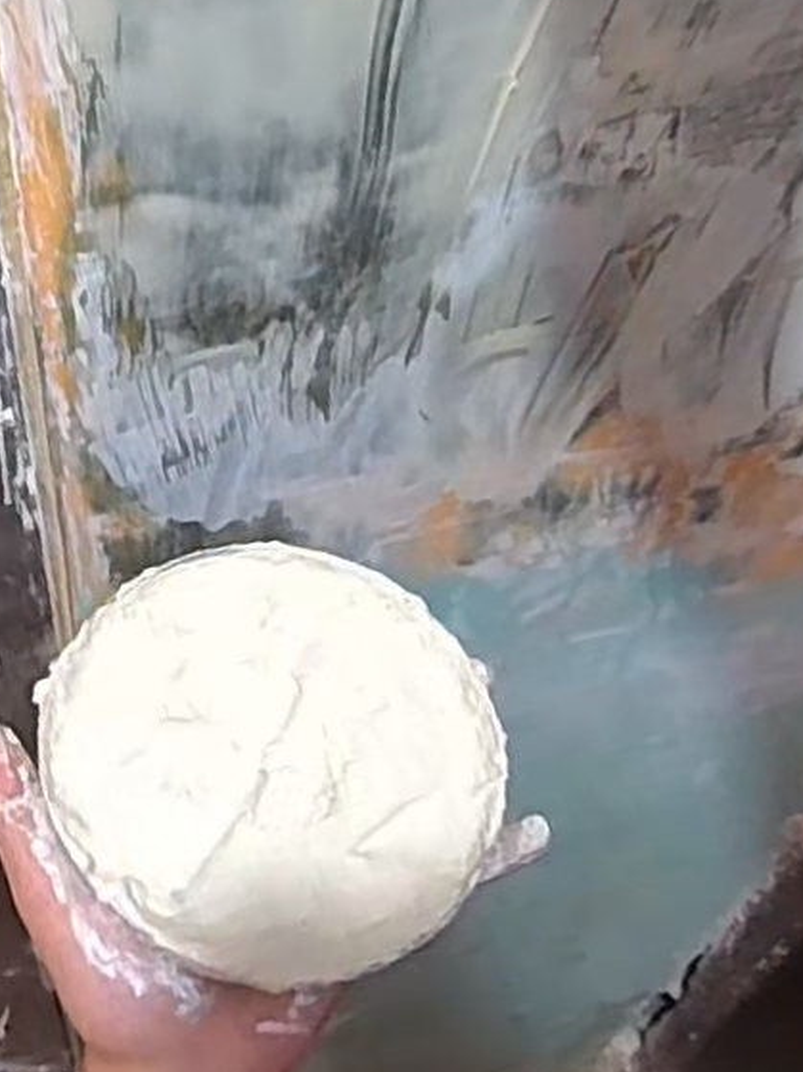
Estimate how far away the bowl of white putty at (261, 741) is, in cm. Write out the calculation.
Edge pixels: (126, 581), (426, 946)
Real span ≈ 16.4 cm
Span in pixels = √((426 − 126)² + (946 − 581)²) = 472 px
Focal length ≈ 1130 px
Distance from the camera = focal length × real span ÷ span in pixels = 1130 × 16.4 ÷ 472 = 39.3 cm
